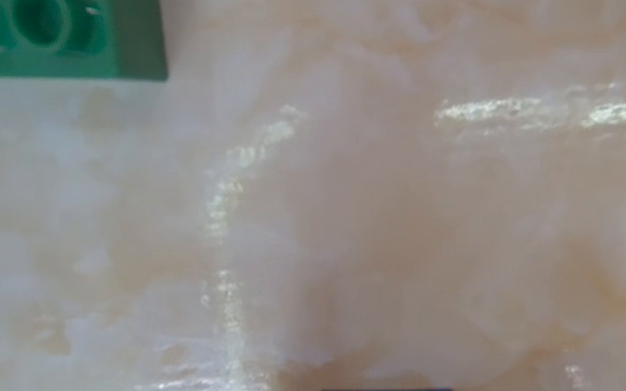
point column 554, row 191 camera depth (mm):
100
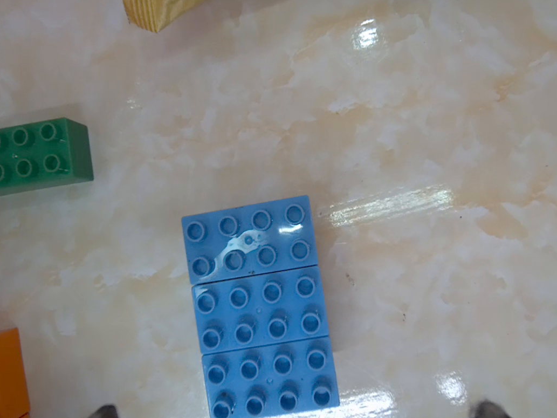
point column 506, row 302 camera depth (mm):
200
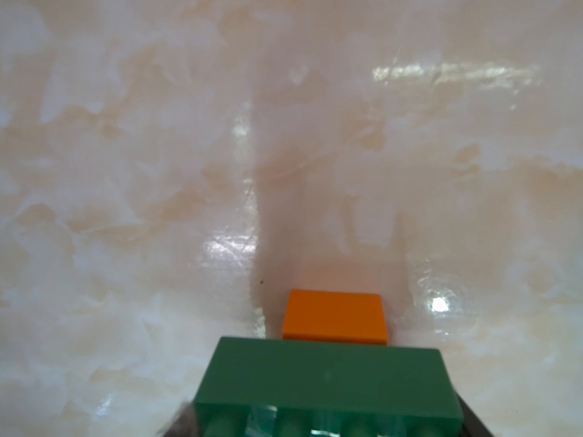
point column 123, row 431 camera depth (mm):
138
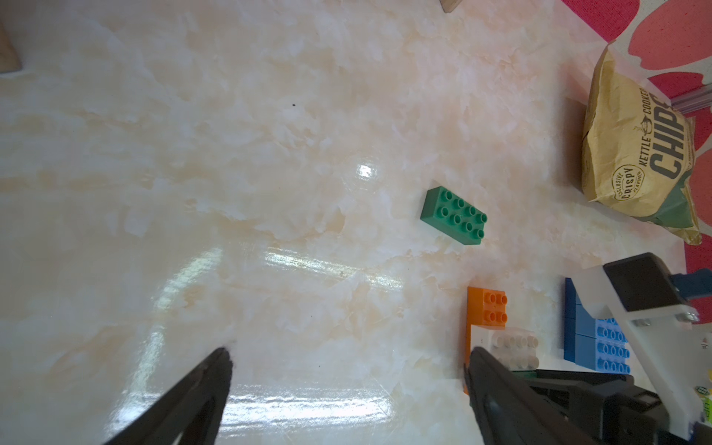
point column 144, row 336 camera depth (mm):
154
